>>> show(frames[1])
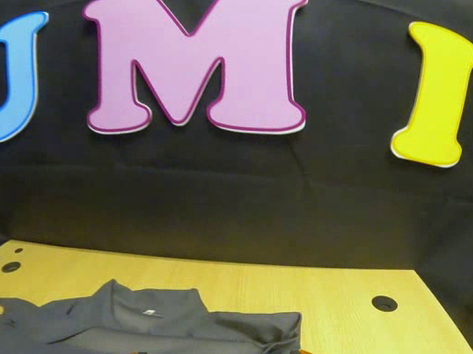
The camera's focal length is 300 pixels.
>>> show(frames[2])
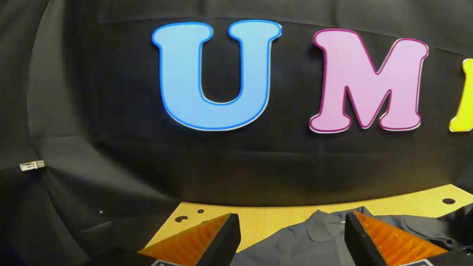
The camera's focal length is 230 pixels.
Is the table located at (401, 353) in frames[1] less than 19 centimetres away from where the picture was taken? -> no
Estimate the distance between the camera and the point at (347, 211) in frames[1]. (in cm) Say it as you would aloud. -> fifty-one centimetres
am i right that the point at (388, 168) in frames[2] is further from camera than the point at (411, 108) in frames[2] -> yes
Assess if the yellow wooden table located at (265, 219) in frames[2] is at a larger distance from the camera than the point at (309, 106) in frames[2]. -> yes
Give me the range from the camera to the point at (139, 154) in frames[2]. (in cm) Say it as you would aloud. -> sixty-eight centimetres
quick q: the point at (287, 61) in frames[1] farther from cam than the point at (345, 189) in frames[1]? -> no
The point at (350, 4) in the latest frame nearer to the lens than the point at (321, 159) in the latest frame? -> yes
